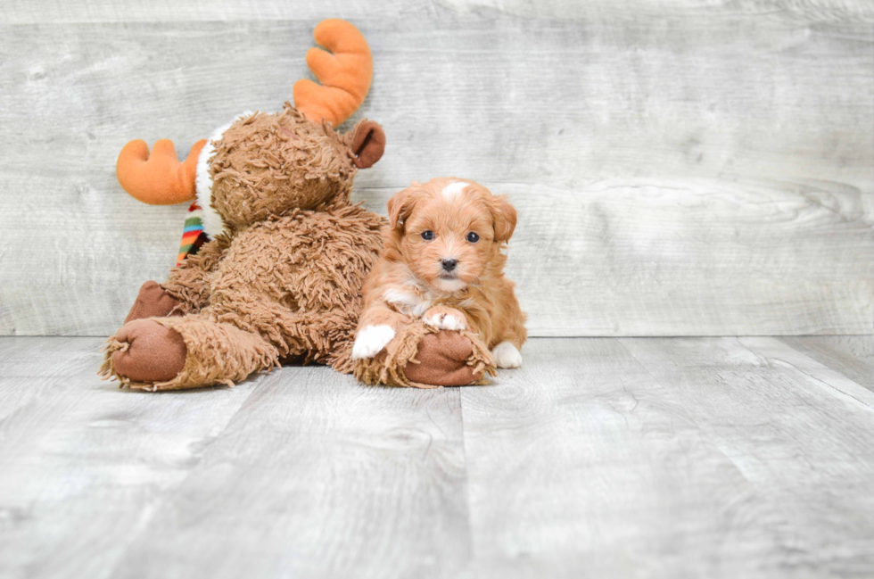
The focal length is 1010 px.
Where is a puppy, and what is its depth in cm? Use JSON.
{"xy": [445, 268], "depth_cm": 103.8}
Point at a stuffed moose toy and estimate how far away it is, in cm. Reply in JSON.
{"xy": [276, 247], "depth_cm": 113.2}
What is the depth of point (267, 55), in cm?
127.2
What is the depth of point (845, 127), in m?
1.315
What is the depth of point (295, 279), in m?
1.132
